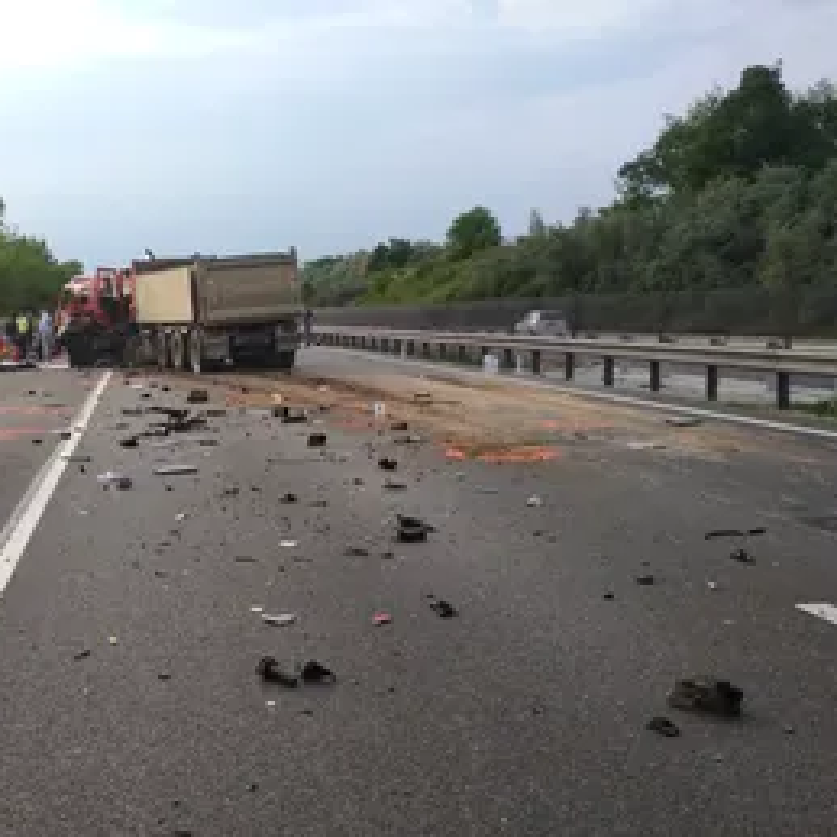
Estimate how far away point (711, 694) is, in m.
5.20
